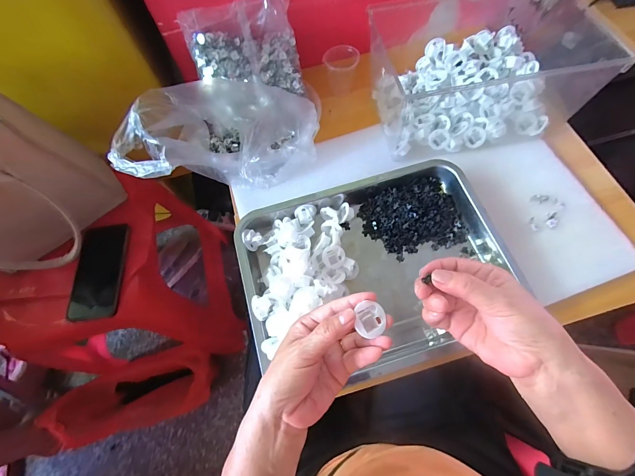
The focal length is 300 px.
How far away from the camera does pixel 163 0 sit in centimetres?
50.0

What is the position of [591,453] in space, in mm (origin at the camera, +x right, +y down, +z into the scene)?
(229, 180, 249)

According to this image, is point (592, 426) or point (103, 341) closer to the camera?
point (592, 426)

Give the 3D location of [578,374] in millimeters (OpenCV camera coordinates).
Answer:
(210, 110, 240)

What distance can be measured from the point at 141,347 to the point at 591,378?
1.354 m

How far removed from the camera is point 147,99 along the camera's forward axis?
16.10 inches

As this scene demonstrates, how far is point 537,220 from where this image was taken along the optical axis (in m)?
0.472

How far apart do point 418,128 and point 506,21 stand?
0.416 metres

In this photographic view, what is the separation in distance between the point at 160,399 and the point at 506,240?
1.034m

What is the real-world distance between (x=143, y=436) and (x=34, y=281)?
0.710 m

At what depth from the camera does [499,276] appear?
0.917 feet

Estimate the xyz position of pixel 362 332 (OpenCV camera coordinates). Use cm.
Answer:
(4.2, 8.8, 27.8)

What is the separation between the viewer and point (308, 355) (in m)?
0.269

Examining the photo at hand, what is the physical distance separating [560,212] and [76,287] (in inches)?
34.66

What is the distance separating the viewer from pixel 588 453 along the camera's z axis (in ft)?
0.826

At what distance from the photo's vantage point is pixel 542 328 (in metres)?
0.245

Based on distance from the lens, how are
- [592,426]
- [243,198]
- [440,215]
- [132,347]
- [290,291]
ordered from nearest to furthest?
[592,426]
[290,291]
[440,215]
[243,198]
[132,347]

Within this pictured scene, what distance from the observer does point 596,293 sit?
422 millimetres

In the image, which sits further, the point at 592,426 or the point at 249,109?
the point at 249,109

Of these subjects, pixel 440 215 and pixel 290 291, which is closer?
pixel 290 291

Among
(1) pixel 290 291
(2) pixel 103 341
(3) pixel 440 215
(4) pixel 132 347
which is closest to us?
(1) pixel 290 291

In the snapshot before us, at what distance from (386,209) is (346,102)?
1.013ft

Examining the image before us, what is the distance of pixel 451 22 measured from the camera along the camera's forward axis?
64.5 cm
